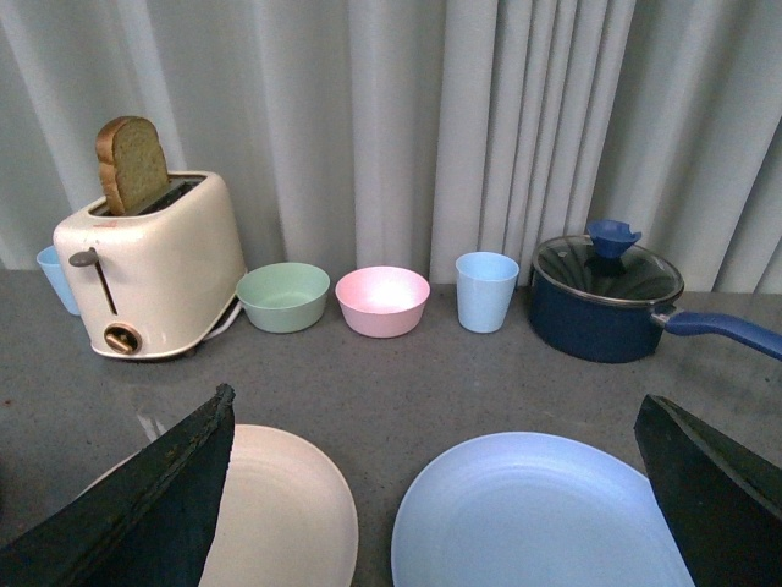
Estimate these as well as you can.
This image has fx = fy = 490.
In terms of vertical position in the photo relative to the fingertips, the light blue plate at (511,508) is further down.
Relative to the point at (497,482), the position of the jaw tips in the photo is higher.
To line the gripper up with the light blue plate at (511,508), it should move 8.7 cm to the right and 26.9 cm down.
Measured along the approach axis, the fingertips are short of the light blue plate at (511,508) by 17.7 cm.
